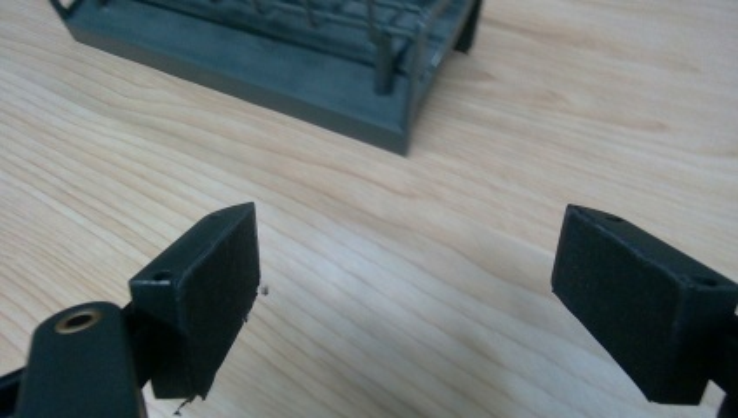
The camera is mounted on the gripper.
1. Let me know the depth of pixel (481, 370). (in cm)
12 cm.
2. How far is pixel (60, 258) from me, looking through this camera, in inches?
6 in.
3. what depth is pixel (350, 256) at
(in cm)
14 cm.
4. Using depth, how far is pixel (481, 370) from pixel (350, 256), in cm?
6 cm.
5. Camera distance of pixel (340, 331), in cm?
12 cm.
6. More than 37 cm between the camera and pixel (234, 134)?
No.
